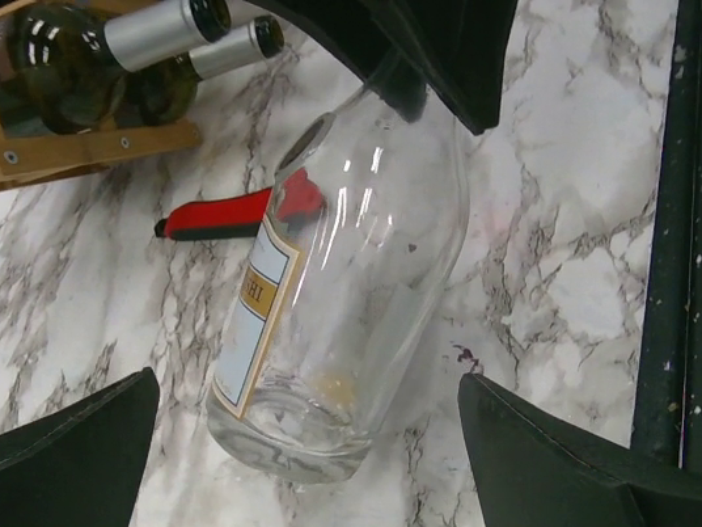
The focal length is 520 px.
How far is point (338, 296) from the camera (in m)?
0.21
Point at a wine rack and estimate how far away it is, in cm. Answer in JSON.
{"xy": [4, 163], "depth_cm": 29.0}
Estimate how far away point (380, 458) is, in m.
0.31
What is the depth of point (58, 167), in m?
0.33
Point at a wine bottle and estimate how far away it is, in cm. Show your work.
Location: (161, 91)
Edge pixels: (117, 114), (283, 38)
Apparent size = sqrt((283 - 117)^2 + (114 - 38)^2) = 183 px
Real size: about 14.3 cm
Distance from the camera = focal length * real size / apparent size = 520 * 14.3 / 183 = 40.6 cm
